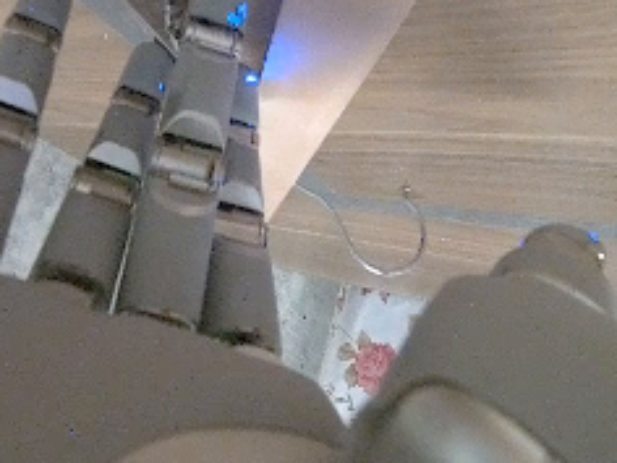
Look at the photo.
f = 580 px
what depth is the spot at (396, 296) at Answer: That's 62.5 cm.
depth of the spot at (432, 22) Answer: Depth: 17.0 cm.
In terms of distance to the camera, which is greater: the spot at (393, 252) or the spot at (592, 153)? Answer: It's the spot at (393, 252).
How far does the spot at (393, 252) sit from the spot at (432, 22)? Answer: Close to 28.3 cm.
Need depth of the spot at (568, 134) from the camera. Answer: Its depth is about 21.4 cm.
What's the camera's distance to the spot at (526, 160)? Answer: Somewhere near 23.9 cm.
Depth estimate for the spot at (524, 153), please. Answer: 23.4 cm, roughly.
